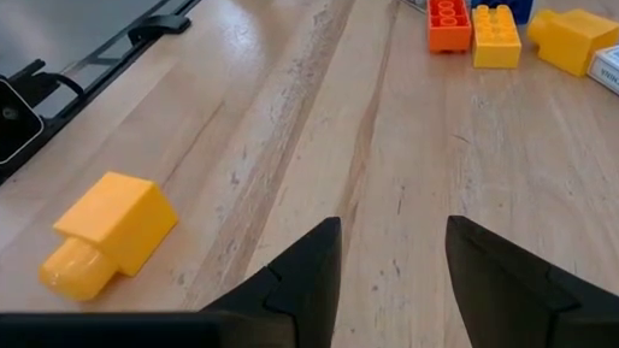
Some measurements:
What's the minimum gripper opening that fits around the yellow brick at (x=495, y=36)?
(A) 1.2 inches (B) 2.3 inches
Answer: (A)
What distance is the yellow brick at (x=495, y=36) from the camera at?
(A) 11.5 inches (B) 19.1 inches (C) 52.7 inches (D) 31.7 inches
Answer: (A)
